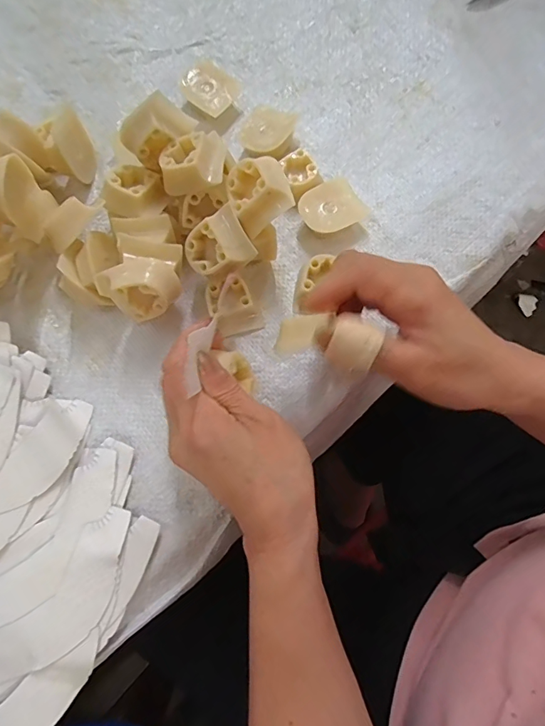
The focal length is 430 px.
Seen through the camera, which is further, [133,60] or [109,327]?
[133,60]

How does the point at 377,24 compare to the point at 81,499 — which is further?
the point at 377,24

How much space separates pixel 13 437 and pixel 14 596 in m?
0.093

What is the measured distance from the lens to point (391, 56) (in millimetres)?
365

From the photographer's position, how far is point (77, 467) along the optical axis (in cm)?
28.0

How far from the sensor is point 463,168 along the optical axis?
0.334 meters

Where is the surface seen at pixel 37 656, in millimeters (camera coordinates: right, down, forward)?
(-134, 167, 247)

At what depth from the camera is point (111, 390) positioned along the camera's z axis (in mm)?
298

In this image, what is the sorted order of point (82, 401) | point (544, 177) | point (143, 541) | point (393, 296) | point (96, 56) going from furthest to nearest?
point (96, 56) > point (544, 177) > point (82, 401) > point (143, 541) > point (393, 296)

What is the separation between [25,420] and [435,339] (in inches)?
9.72

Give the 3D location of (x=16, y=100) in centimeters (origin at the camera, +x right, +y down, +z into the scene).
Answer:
(-21.7, -22.3, 36.7)

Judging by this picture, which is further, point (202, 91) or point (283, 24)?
point (283, 24)

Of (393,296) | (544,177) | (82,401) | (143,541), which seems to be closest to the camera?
(393,296)

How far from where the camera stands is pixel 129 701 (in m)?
0.514

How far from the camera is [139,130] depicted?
0.900ft

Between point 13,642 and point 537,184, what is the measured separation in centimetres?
46.2

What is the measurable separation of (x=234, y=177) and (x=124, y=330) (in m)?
0.130

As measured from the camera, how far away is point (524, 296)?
104.7cm

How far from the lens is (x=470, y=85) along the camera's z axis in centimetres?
35.1

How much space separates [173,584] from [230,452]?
121mm

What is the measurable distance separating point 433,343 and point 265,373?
4.83 inches

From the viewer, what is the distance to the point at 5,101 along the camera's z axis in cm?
36.8

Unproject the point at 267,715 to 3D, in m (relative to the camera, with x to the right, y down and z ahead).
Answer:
(-0.002, 0.174, 0.214)
